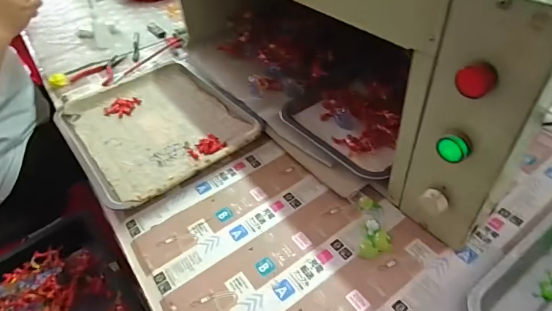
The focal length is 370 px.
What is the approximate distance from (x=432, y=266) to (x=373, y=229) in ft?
0.246

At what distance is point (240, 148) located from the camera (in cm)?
55.5

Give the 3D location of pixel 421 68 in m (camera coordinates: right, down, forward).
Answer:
(0.136, -0.082, 0.344)

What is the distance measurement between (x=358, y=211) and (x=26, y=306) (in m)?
0.572

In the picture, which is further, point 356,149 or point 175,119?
point 175,119

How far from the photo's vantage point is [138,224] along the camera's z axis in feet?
1.604

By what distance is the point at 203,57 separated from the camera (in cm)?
77.7

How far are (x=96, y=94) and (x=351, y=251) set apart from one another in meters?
0.560

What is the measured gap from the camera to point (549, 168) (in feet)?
1.684

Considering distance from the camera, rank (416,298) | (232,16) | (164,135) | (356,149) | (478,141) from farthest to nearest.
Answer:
1. (232,16)
2. (164,135)
3. (356,149)
4. (416,298)
5. (478,141)

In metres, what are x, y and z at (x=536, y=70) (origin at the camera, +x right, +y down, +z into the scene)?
(0.187, -0.061, 0.265)

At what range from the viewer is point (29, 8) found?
2.463 ft

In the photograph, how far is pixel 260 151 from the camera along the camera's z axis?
1.872ft

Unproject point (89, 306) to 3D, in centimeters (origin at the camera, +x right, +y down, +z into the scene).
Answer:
(-32.7, 26.5, 64.6)

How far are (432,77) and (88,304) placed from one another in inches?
25.81

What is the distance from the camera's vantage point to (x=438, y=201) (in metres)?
0.390

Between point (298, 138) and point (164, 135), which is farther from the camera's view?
point (164, 135)

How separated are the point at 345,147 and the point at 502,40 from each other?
0.912ft

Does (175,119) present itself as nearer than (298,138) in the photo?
No

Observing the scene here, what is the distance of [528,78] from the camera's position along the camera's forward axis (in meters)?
0.272

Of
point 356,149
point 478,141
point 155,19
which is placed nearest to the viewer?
point 478,141

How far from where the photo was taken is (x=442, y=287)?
0.399 meters

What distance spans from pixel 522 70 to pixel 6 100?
952 millimetres
